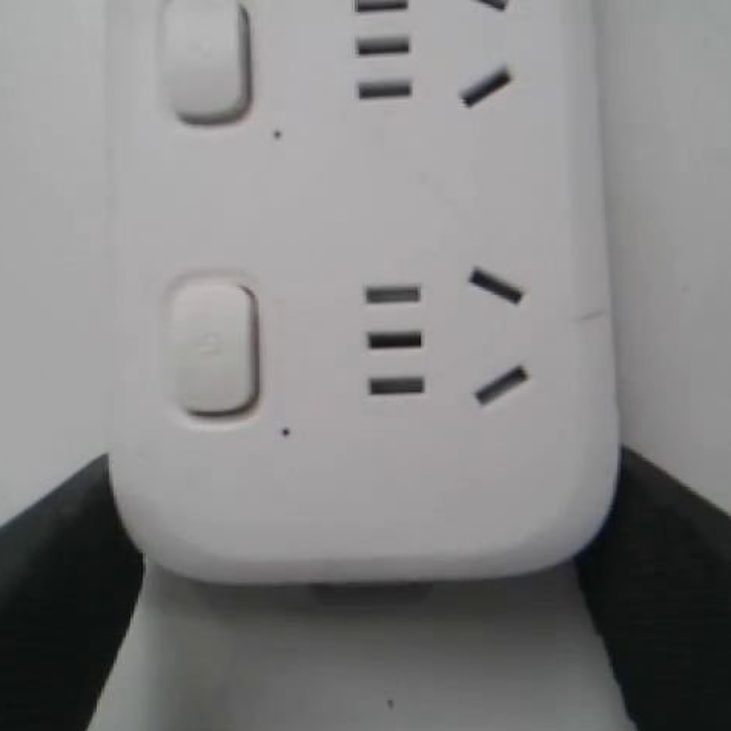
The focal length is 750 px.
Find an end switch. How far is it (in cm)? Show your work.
Location: (211, 343)
Endpoints: (213, 278), (213, 415)
Size in the image = 415 - 278 = 137 px
Real size: about 1.8 cm
Depth = focal length * real size / size in the image = 750 * 1.8 / 137 = 9.9 cm
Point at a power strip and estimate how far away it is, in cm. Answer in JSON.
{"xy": [360, 307], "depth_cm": 9.8}
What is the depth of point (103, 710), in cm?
6.3
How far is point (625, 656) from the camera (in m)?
0.07
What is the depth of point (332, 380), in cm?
9.7
